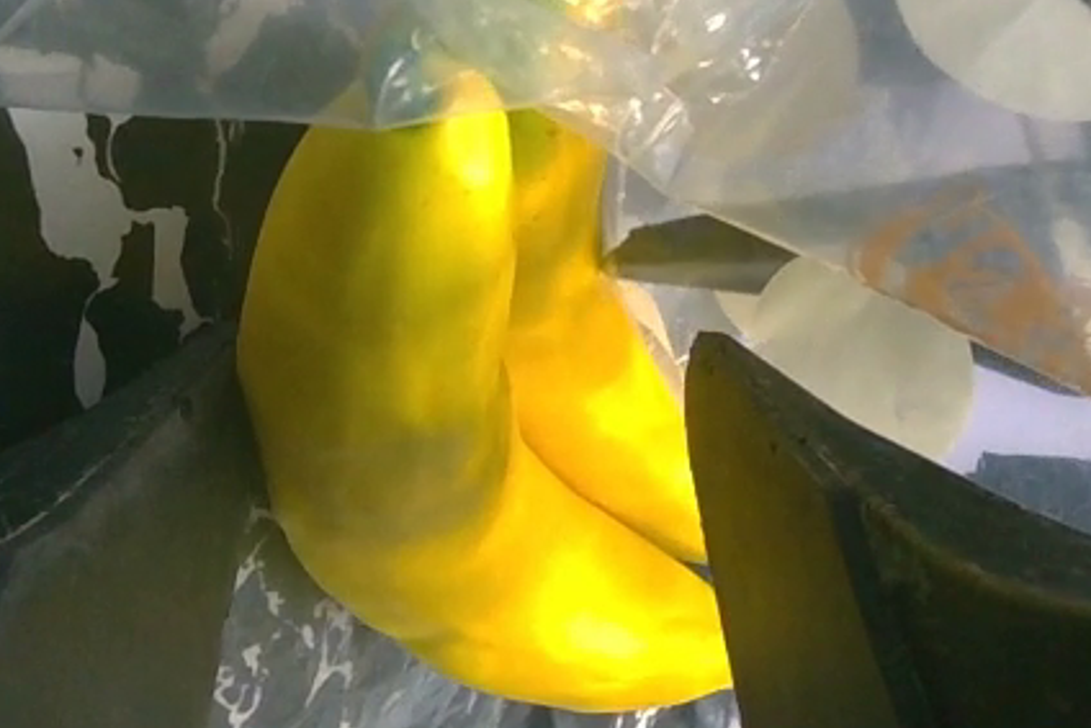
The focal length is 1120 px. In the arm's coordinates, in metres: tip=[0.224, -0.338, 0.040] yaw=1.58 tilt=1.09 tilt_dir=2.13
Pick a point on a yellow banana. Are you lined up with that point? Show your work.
Yellow banana: at (446, 538)
Where the gripper would land if lowered vertically: (305, 305)
Gap right in the picture ≈ -0.017 m, after correcting for the viewing angle (in raw pixels, the point is right of the landing spot)
Gap up in the picture ≈ -0.016 m
Picture right, in the arm's axes = (cos(yaw), sin(yaw)) = (cos(1.58), sin(1.58)) = (-0.009, 1.000)
Picture up, in the arm's axes = (-sin(yaw), cos(yaw)) = (-1.000, -0.009)
Move = gap right * picture right + gap up * picture up = -0.017 * (-0.009, 1.000) + (-0.016) * (-1.000, -0.009) = (0.016, -0.017) m
New position = tip + move = (0.224, -0.338) + (0.016, -0.017) = (0.240, -0.355) m
Length of the move = sqrt(0.016^2 + (-0.017)^2) = 0.023 m
Lined up (within 0.02 m)? 0.023 >= 0.02, so no
